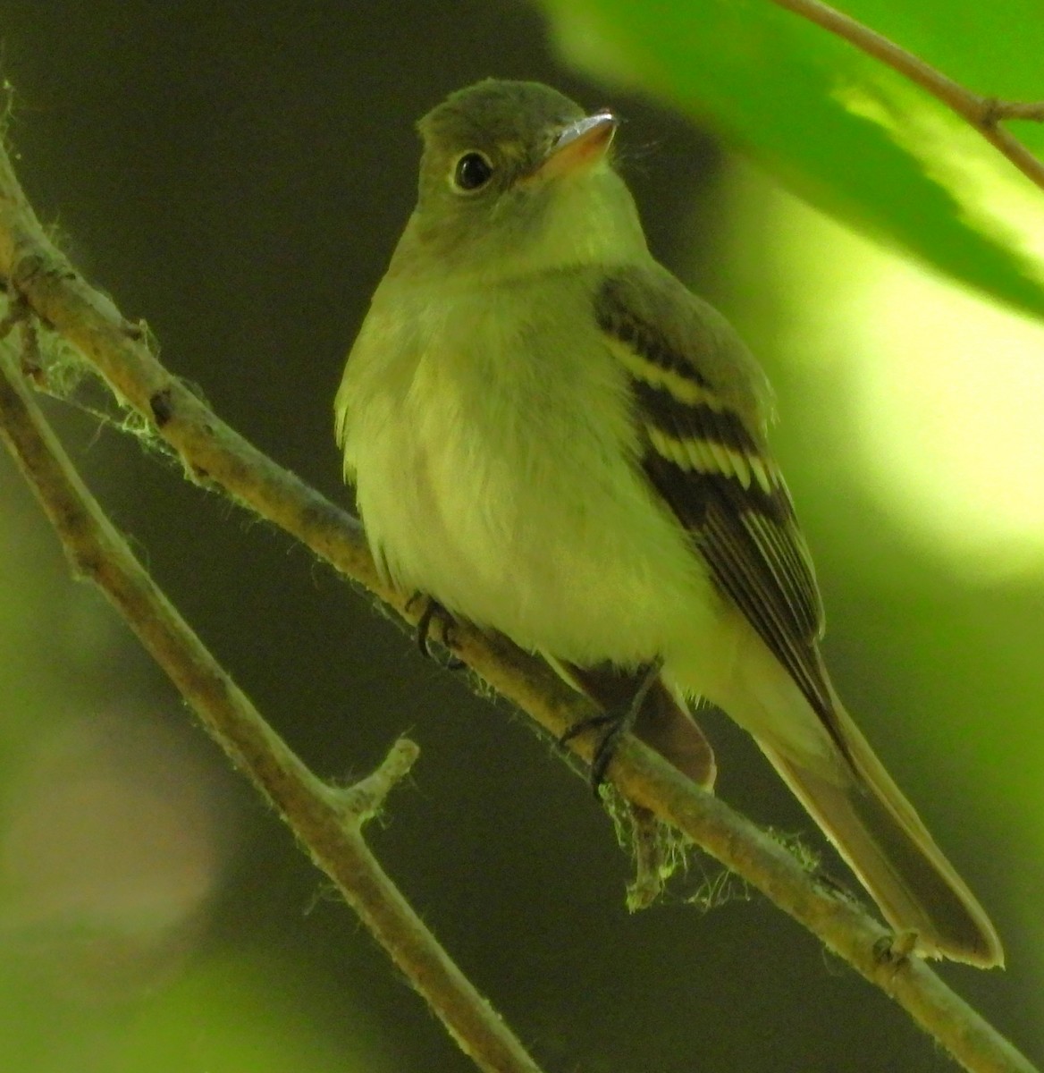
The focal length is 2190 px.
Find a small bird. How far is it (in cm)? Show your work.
Location: (605, 478)
Endpoints: (418, 124), (927, 955)
Size in pixels = sqrt((927 - 418)^2 + (955 - 124)^2) = 974 px
Real size ≈ 12.3 cm
Distance = focal length * real size / size in pixels = 2190 * 12.3 / 974 = 27.7 cm
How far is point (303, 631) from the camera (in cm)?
32.9
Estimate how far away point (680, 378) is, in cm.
28.4
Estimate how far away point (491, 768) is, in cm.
32.1
